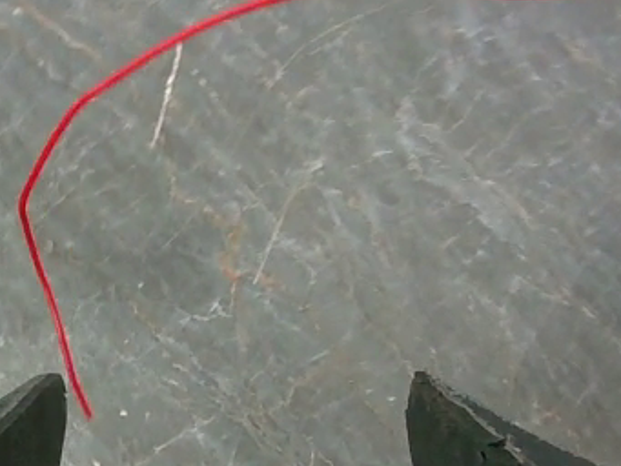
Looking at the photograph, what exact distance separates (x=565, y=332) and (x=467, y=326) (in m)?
0.062

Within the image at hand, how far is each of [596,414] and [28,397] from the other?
0.352m

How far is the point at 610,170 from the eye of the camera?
1.535 ft

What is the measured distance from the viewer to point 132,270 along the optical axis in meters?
0.343

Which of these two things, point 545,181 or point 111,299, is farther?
point 545,181

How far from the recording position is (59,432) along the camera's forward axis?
142 mm

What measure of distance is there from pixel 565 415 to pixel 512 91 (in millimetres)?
201

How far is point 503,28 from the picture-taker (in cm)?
48.3

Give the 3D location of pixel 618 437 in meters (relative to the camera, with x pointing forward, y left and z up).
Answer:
(0.397, -0.169, -0.113)

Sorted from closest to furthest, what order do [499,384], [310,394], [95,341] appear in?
1. [95,341]
2. [310,394]
3. [499,384]

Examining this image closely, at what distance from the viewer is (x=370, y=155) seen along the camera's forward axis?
413mm

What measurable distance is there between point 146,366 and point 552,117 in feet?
0.982

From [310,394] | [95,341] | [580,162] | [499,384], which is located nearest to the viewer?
[95,341]

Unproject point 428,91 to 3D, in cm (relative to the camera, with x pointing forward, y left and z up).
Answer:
(44.4, -7.0, 8.3)

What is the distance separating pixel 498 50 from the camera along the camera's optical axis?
1.556ft

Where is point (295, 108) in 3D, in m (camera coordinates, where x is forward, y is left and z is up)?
(0.409, 0.009, 0.069)

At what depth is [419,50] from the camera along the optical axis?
1.490 feet

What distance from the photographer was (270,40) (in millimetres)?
421

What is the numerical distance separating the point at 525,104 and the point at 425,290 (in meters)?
0.150

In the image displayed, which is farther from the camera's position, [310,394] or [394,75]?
[394,75]

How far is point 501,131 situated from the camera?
0.451 meters

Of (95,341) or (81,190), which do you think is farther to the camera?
(81,190)

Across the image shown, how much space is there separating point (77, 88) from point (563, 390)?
308 mm
